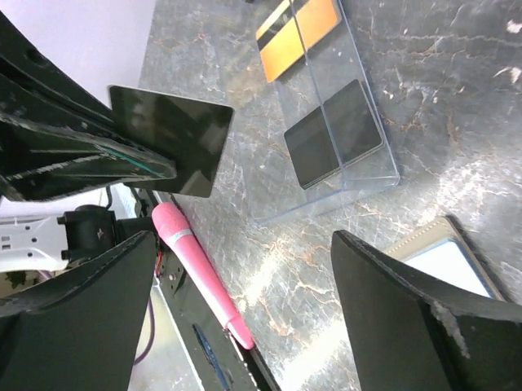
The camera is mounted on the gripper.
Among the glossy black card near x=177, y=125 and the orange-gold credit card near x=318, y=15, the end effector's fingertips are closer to the glossy black card.
